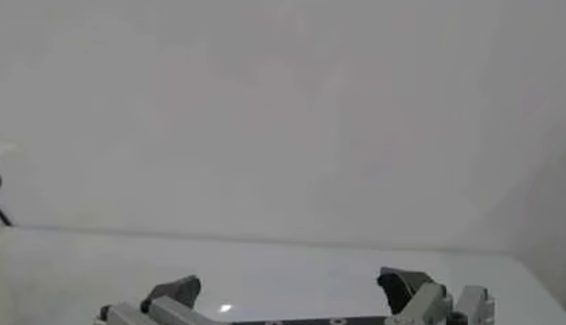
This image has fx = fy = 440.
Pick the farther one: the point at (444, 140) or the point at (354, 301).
The point at (444, 140)
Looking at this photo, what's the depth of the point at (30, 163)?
~62.8 cm
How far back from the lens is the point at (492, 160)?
~55.9 cm
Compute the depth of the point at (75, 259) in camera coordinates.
~55.8 cm
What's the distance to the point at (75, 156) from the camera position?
~61.7 cm
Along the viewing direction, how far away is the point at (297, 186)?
~59.5 cm
